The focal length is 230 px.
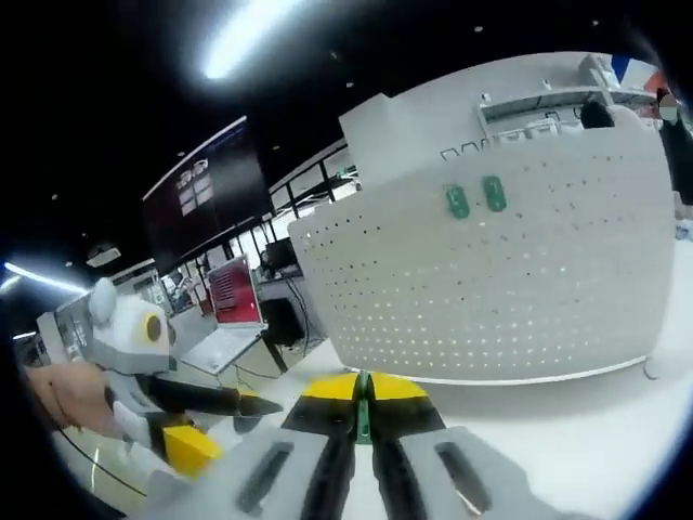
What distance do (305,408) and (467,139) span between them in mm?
2872

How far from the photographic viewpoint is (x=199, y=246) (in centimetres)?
62.9

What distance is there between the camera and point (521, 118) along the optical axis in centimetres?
160.5

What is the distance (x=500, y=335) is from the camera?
0.291 metres

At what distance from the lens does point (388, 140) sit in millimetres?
2555

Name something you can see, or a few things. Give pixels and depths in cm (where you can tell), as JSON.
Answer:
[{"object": "laptop", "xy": [233, 325], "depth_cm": 76.8}, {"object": "white pegboard mounting plate", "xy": [509, 281], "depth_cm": 26.2}, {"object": "thin green hook", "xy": [363, 418]}]

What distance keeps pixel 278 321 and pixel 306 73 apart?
2821 mm

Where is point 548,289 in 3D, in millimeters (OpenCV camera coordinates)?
(253, 32, 231)

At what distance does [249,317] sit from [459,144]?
2696mm

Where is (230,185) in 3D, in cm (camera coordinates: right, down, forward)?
(-39.2, -24.2, 58.0)

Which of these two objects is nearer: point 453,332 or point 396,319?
point 453,332

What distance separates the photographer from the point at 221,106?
5.306 ft

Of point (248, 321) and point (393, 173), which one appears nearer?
point (248, 321)

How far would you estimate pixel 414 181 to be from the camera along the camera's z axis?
291 mm

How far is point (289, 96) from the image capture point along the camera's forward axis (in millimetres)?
1974

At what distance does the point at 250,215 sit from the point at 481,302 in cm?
61.0

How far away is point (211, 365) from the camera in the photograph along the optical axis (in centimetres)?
51.7

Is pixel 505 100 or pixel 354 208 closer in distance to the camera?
pixel 354 208
